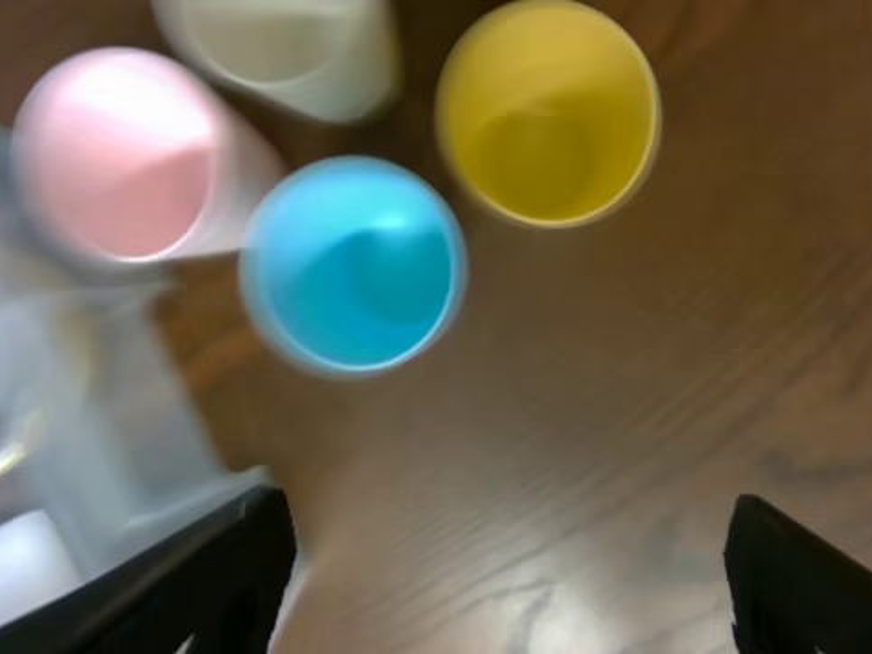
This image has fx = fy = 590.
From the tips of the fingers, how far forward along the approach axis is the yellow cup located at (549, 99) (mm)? 223 mm
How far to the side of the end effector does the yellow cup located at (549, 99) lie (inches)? 0.8 in right
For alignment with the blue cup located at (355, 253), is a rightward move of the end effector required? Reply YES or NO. NO
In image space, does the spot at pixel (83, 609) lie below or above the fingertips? below
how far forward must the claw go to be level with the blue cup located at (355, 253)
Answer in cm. 19.9 cm
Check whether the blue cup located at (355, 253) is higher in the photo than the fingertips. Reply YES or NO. YES
